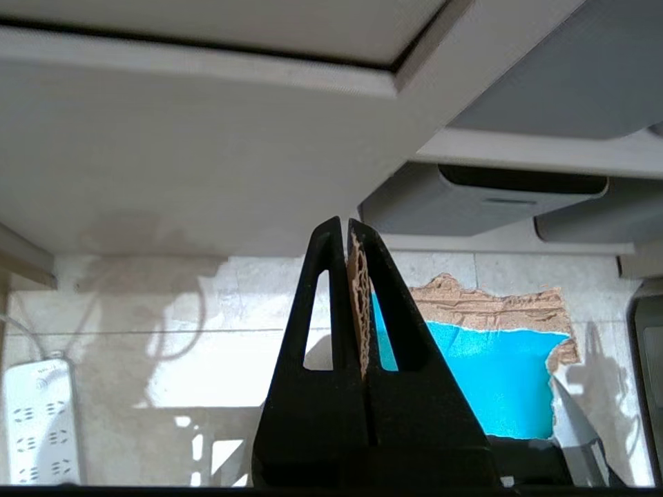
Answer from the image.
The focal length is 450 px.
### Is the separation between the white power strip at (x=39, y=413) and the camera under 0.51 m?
no

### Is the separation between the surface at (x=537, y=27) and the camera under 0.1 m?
no

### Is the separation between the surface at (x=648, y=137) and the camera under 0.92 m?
yes

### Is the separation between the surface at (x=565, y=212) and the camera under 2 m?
yes

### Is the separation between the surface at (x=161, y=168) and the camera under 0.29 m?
no

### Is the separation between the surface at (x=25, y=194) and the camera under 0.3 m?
no

